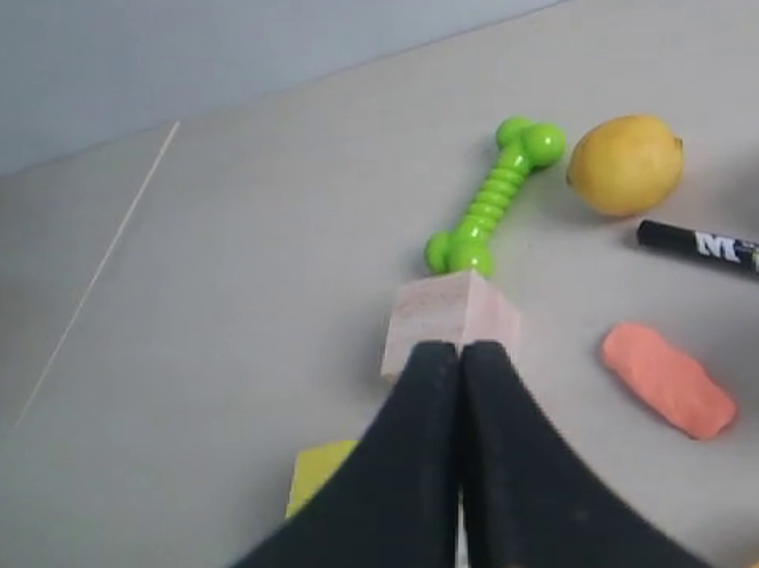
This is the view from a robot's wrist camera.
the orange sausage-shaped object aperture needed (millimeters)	34
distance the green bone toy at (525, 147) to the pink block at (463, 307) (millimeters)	149
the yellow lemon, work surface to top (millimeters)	56
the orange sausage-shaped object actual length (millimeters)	81
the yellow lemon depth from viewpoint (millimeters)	461
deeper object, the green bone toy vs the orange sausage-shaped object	green bone toy
